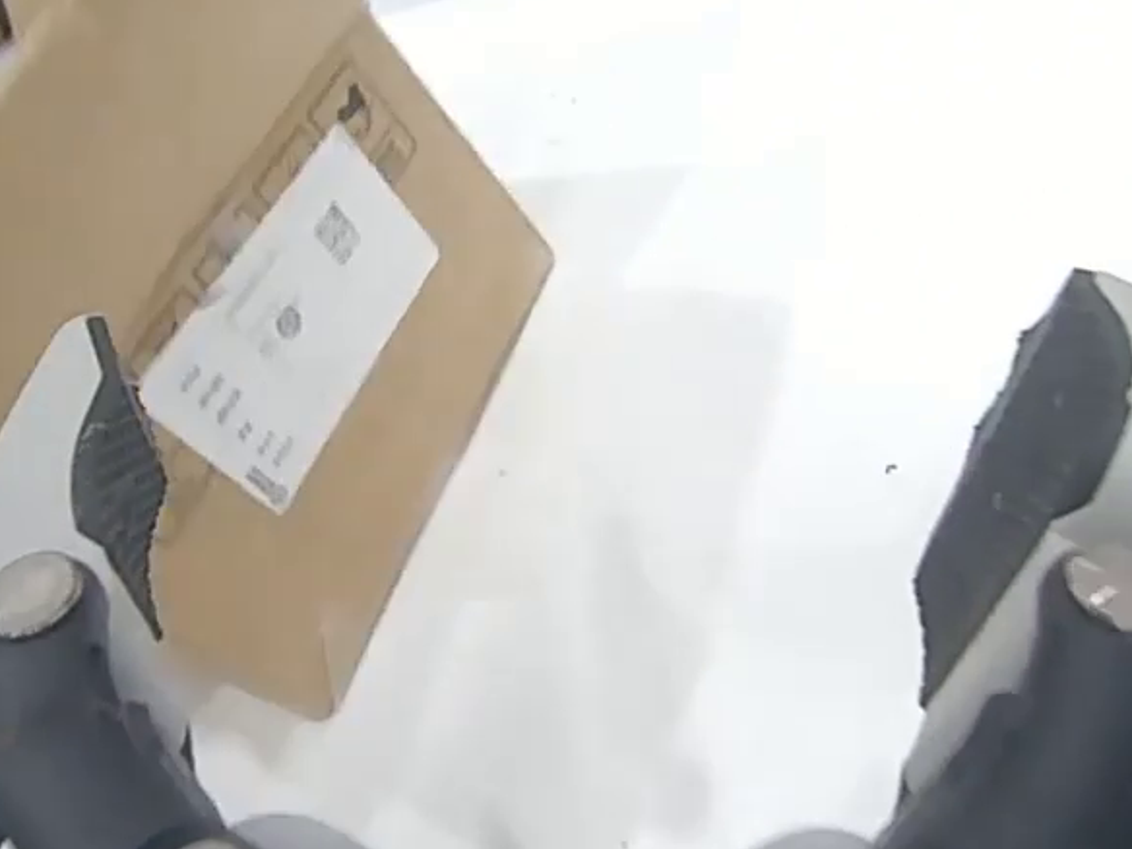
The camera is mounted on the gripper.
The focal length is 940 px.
Measured from the camera, the small white label is 351 mm away.
The physical length of the small white label comes to roughly 127 mm.
